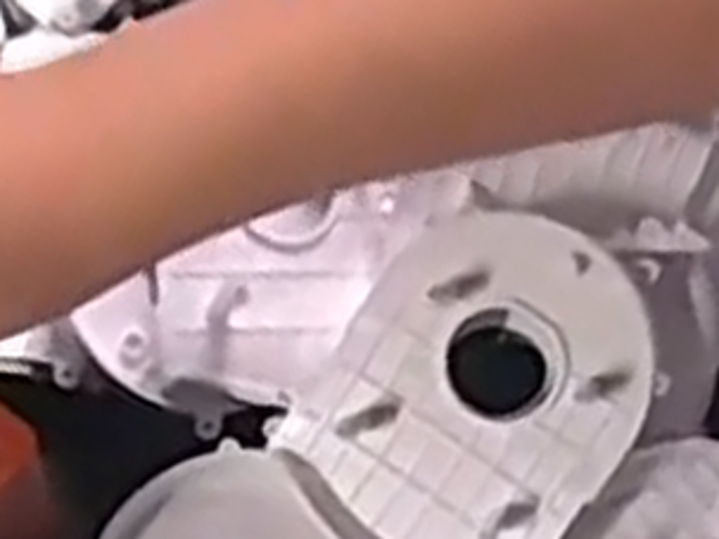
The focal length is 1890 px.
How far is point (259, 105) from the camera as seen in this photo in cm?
34.2

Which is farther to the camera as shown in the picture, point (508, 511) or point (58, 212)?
point (508, 511)

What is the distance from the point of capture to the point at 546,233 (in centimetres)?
39.6

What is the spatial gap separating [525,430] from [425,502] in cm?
2.7

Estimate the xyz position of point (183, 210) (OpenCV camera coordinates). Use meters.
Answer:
(-0.031, -0.011, 0.348)

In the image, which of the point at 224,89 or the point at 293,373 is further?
the point at 293,373

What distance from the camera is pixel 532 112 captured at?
0.362 metres

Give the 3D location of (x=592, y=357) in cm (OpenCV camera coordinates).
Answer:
(4.9, 1.9, 39.8)

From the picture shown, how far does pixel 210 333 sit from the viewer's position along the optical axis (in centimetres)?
42.5

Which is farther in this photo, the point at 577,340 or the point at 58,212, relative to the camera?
the point at 577,340

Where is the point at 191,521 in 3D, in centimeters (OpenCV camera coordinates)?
(-3.6, 5.4, 41.0)

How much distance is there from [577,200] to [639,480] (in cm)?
6.5

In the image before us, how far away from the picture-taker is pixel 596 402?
395mm

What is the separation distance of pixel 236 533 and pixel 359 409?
37 millimetres

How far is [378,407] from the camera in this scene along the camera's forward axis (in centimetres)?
40.6

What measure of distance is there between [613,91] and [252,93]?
0.232 ft

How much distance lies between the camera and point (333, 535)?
405mm

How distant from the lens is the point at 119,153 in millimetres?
342

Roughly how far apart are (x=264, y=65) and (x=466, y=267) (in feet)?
0.268

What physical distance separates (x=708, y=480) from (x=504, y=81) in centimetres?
12.0

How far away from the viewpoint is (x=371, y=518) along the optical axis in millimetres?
408
